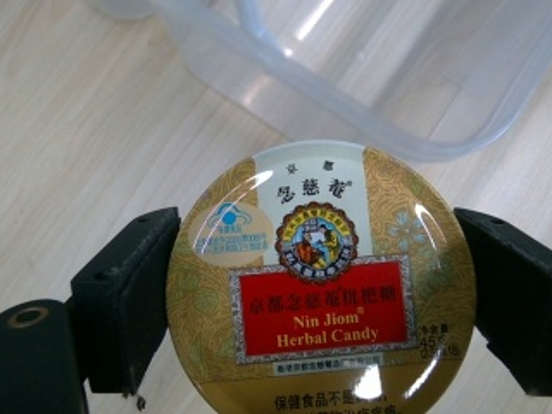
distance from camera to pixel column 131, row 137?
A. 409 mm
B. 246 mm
B. 246 mm

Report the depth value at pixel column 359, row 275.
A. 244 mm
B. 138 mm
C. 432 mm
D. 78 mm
D. 78 mm

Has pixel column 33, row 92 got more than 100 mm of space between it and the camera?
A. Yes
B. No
A. Yes

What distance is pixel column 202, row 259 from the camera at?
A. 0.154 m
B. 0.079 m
B. 0.079 m

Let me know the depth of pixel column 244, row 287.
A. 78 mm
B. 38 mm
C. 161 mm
A. 78 mm

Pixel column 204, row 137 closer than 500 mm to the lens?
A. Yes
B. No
A. Yes

